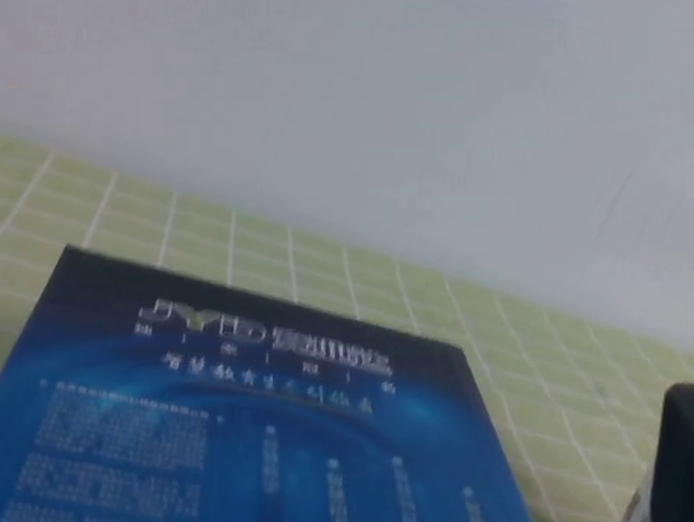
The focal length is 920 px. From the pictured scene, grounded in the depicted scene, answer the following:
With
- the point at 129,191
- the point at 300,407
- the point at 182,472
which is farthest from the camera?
the point at 129,191

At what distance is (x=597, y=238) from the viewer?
0.828m

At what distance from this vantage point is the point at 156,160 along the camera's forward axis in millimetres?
754

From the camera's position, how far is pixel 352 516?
33.6 cm

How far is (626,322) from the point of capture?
860 millimetres

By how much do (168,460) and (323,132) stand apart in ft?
1.513

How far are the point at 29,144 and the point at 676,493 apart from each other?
70.7 cm

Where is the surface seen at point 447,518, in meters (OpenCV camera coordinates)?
(0.039, 0.099, 0.354)

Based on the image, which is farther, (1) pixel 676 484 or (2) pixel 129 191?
(2) pixel 129 191

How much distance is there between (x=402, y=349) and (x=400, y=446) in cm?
9.1

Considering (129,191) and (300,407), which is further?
(129,191)

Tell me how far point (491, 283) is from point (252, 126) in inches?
10.16

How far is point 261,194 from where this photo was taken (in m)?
0.774

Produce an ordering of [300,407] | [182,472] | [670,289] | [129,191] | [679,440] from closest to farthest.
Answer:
1. [679,440]
2. [182,472]
3. [300,407]
4. [129,191]
5. [670,289]

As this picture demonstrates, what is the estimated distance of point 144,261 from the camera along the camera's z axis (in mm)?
620

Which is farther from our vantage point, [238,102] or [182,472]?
[238,102]

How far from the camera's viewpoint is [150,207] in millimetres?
714

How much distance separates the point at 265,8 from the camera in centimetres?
70.7

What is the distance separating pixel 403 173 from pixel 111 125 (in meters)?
0.241

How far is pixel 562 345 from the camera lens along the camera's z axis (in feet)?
2.484

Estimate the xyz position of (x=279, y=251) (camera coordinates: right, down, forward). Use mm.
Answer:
(-53, -8, 728)

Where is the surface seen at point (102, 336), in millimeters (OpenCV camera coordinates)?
(-104, 32, 396)

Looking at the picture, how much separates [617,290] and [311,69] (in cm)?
35.4
